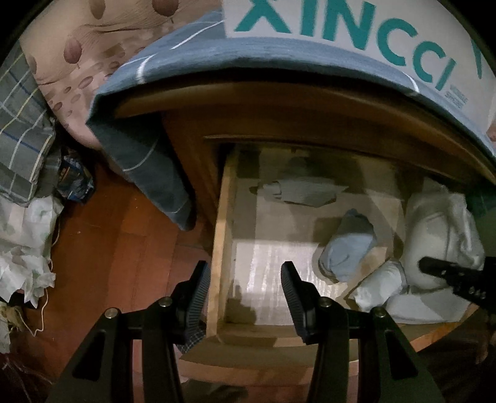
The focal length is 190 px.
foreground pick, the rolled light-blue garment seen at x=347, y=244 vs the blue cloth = blue cloth
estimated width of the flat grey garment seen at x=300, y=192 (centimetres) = 4
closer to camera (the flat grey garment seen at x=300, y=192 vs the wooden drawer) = wooden drawer
